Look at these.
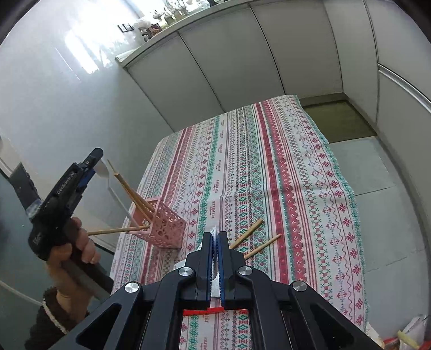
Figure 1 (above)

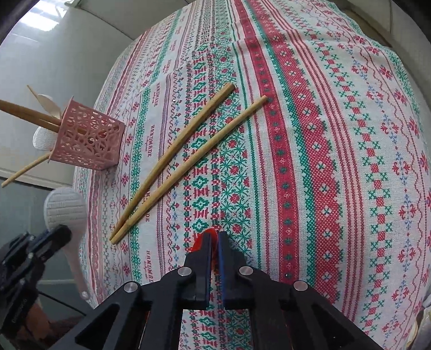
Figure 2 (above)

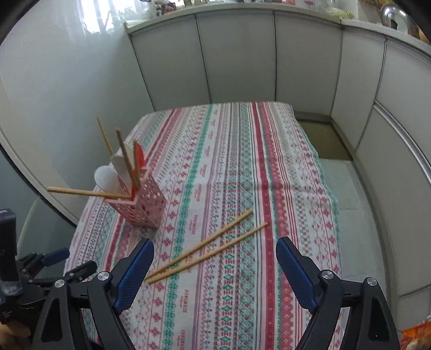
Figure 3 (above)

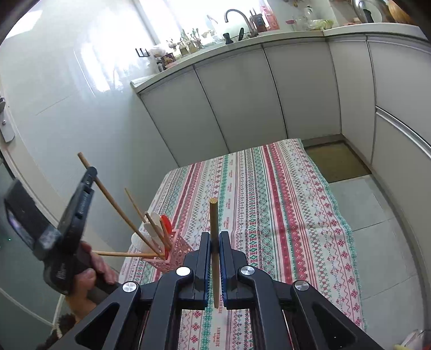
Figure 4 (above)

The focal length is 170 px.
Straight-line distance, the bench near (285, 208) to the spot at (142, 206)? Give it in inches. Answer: 28.6
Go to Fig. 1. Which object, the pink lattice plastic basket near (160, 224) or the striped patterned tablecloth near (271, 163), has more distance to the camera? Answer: striped patterned tablecloth
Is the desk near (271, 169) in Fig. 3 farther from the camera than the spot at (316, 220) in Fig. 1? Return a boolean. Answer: True
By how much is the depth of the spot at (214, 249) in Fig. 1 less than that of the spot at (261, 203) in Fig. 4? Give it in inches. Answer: 13.8
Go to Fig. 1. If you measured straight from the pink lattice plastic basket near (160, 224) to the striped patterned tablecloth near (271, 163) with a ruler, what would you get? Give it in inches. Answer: 11.0
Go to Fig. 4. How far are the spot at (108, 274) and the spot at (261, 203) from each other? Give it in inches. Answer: 15.7
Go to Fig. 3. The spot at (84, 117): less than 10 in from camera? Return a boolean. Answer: False
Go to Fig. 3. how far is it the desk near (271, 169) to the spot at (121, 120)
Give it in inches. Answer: 31.1
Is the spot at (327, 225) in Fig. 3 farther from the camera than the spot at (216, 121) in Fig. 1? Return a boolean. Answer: False
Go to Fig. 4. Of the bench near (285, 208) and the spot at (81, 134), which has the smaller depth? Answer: bench near (285, 208)
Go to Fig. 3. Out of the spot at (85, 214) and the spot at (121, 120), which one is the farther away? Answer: spot at (121, 120)
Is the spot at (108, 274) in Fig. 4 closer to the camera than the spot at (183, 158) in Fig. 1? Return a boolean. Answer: True
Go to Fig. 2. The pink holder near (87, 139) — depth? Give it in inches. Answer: 7.1
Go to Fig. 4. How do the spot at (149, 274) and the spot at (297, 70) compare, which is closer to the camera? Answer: spot at (149, 274)
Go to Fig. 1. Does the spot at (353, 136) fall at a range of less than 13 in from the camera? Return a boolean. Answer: False
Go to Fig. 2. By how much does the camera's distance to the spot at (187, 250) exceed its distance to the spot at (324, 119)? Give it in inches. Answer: 1.3
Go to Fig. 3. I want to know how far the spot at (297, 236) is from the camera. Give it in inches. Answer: 10.8
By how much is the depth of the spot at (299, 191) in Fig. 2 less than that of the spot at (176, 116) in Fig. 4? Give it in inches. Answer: 38.2
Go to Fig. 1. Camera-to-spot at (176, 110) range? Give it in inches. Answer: 43.7
